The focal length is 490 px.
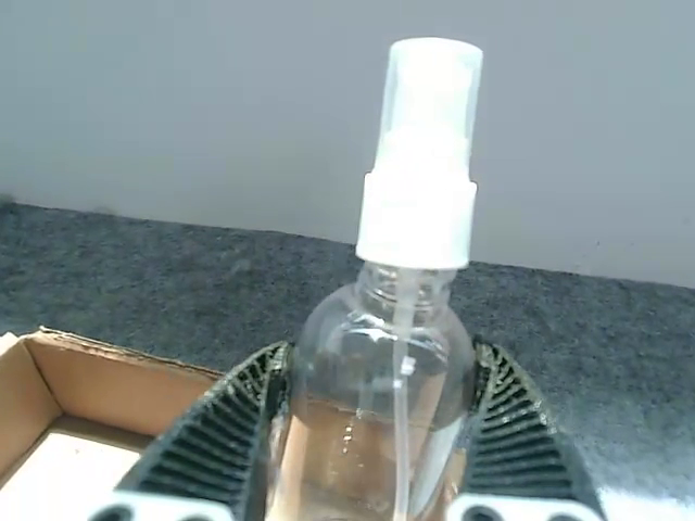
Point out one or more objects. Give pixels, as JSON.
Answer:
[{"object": "clear bottle", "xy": [374, 435]}]

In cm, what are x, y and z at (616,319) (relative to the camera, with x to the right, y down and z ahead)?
(13.0, 3.0, 24.9)

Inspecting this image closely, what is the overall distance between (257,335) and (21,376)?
91 millimetres

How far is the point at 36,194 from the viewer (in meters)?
0.291

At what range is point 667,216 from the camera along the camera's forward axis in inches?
9.89

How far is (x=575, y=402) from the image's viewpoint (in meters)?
0.207

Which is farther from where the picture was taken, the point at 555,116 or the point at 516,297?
the point at 516,297

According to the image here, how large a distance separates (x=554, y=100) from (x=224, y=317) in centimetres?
18.3

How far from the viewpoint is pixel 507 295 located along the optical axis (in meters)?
0.258

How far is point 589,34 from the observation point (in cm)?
20.5

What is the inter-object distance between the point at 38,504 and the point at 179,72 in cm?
18.8

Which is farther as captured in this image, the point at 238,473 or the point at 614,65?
the point at 614,65

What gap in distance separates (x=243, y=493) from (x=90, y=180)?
0.254m

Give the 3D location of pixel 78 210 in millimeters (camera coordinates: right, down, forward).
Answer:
(-168, -31, 294)

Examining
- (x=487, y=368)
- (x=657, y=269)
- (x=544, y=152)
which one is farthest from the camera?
(x=657, y=269)

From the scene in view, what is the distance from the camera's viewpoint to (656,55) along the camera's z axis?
0.207 m

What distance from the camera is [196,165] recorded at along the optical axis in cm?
26.7

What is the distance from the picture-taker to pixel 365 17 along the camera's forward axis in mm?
212
